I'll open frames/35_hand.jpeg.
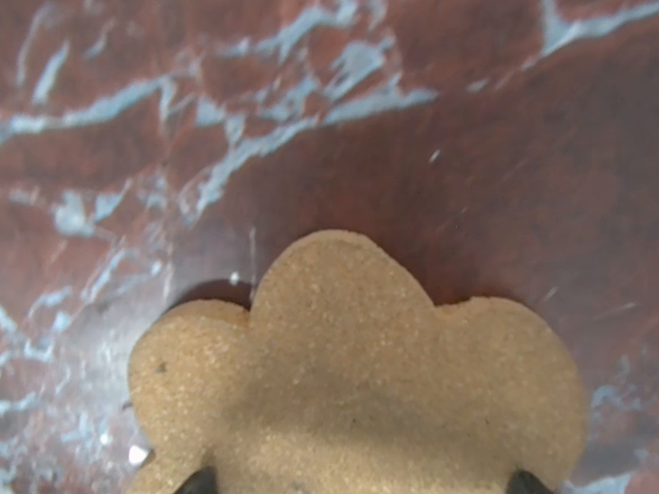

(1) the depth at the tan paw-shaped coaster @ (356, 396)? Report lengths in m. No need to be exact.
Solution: 0.09
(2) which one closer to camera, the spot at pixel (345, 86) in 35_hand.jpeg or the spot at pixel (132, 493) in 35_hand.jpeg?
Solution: spot at pixel (345, 86) in 35_hand.jpeg
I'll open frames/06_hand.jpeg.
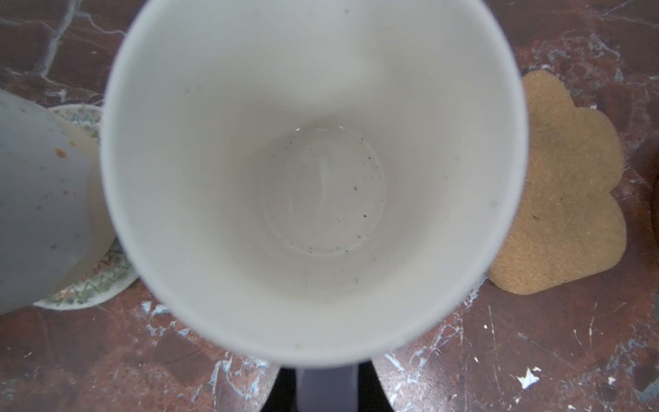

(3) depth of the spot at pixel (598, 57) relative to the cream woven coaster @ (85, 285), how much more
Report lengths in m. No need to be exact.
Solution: 0.03
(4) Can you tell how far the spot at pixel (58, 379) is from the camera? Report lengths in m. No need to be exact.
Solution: 0.13
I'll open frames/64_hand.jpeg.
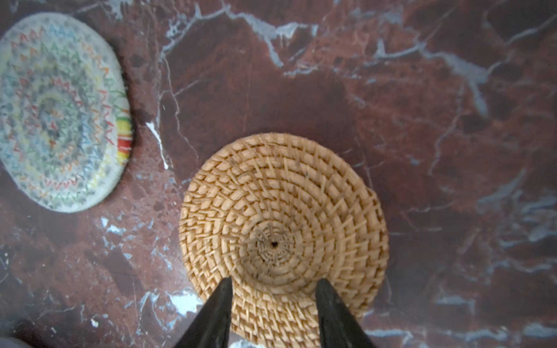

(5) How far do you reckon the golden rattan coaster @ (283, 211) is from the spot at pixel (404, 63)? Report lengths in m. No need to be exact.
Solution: 0.08
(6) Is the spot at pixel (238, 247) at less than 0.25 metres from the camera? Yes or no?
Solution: Yes
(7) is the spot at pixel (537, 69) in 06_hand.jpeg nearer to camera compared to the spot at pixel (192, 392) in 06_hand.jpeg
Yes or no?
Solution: No
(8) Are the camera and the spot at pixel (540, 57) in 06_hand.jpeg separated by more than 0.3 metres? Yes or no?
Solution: No
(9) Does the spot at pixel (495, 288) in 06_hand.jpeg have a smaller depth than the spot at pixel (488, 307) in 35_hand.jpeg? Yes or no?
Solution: No
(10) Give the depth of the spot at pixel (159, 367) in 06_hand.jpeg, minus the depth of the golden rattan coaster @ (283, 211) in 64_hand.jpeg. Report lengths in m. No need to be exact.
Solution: 0.03
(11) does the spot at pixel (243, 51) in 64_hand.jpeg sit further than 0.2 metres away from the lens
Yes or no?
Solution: No
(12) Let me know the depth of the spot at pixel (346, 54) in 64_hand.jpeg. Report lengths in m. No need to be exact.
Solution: 0.09
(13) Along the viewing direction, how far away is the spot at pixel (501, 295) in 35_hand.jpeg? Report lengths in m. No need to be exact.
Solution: 0.08
